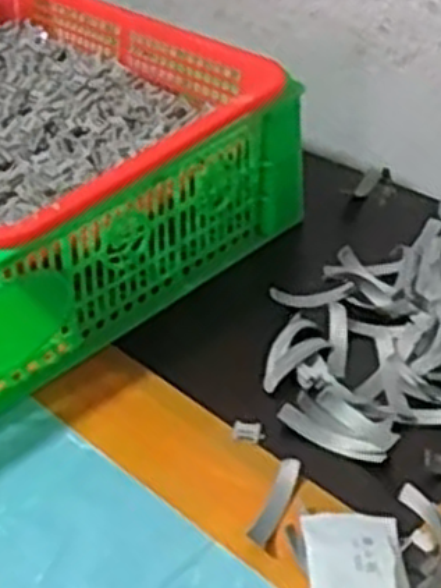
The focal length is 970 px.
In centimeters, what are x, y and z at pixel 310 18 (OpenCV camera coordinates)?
(6.4, -19.2, 66.8)

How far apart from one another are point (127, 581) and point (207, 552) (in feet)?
0.126

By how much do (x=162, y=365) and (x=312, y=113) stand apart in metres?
0.270

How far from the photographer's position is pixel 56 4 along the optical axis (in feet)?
2.318

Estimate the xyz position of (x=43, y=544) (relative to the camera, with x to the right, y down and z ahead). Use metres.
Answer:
(-0.081, 0.112, 0.449)

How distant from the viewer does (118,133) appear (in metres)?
0.618

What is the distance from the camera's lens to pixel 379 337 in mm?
548

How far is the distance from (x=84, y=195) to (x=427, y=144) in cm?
28.3

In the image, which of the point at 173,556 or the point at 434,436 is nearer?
the point at 173,556

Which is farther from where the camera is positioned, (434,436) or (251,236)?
(251,236)

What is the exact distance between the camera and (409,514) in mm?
462

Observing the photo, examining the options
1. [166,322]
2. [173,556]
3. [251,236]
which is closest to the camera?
[173,556]

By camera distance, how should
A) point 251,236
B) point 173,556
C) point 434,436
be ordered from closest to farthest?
point 173,556
point 434,436
point 251,236

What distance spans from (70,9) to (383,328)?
0.342 metres

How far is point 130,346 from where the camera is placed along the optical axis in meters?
0.547

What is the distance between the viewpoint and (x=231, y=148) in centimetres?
57.2

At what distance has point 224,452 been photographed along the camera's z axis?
49.3 centimetres

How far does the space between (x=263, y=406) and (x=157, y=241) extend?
0.117m

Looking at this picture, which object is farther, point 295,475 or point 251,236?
point 251,236

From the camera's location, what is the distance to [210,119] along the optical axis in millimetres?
528

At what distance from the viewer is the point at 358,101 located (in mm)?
690

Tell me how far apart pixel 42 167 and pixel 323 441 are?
0.824 feet

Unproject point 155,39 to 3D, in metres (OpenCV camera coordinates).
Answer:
(-0.043, -0.171, 0.636)
